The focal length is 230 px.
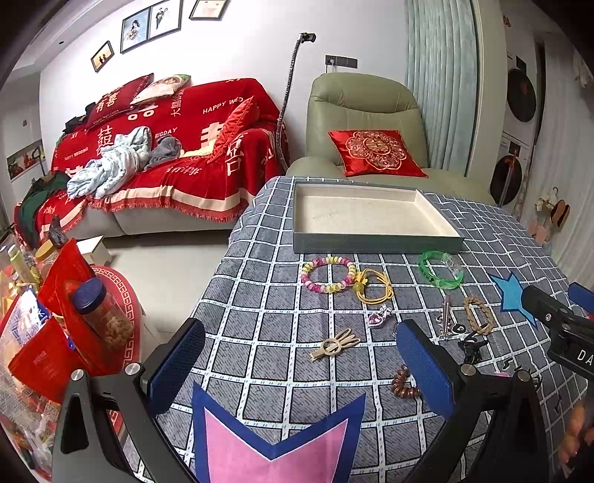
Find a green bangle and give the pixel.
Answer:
(441, 269)

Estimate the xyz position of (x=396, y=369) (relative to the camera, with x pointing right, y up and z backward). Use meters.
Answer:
(0.094, -0.112, -0.189)

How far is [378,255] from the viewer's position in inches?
13.09

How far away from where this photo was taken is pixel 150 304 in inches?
36.74

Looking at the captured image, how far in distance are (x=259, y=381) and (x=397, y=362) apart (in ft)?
0.440

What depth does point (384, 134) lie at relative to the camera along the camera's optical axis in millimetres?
1067

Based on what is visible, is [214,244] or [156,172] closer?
[156,172]

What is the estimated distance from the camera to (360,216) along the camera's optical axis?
1.389 ft

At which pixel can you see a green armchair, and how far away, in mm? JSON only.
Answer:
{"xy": [364, 123], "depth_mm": 1162}

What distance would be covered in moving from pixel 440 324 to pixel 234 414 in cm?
24.1

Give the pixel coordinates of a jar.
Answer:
[100,316]

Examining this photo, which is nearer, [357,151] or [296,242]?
[296,242]

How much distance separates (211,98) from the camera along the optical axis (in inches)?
49.26

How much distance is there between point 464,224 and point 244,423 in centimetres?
55.0

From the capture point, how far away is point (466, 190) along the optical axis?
83.4 centimetres

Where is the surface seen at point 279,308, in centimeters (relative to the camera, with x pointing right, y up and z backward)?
(-2.3, -6.2, -25.7)

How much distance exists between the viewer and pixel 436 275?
0.294m

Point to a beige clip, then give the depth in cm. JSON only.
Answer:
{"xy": [335, 344], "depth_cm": 21.4}

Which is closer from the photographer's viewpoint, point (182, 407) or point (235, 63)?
point (182, 407)

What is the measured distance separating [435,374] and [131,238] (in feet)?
5.942

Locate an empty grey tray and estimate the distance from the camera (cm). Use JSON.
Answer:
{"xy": [375, 243], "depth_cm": 32.3}

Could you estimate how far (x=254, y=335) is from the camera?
227mm

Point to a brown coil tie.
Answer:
(400, 383)
